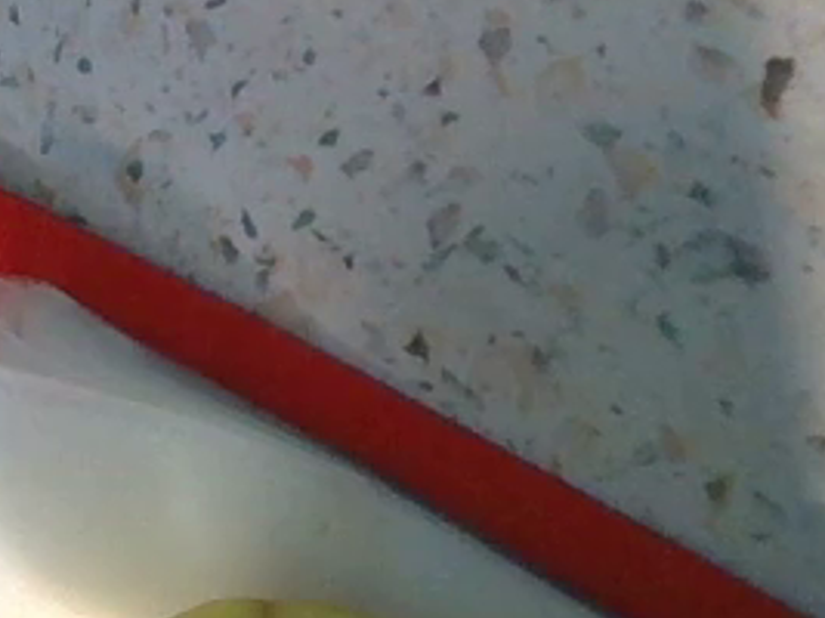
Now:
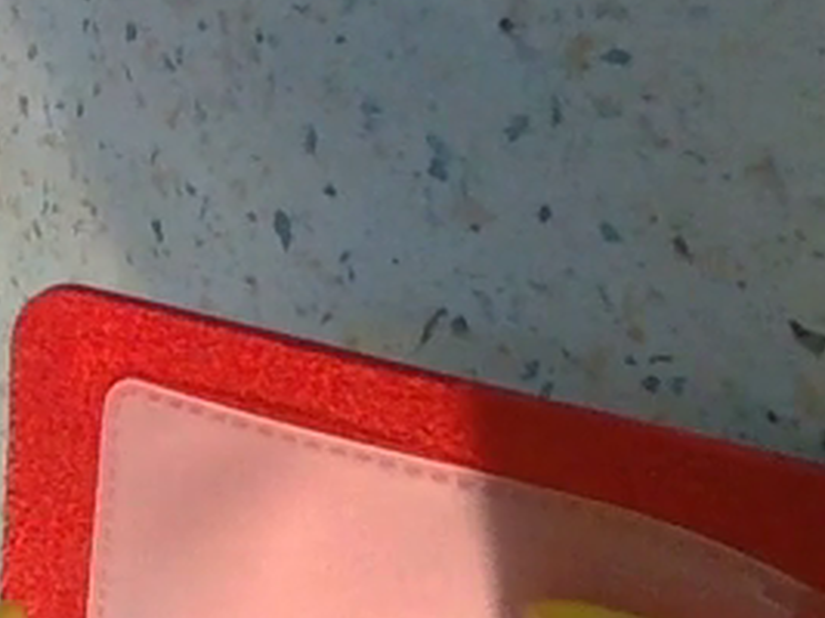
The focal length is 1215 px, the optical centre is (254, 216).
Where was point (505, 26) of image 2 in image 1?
out of view
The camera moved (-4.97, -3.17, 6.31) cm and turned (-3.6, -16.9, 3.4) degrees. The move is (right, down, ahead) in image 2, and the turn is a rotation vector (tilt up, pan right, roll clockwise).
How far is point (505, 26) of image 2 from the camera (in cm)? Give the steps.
Same point in image 1: out of view, so can't triangulate
Estimated depth ≈ 10.9 cm
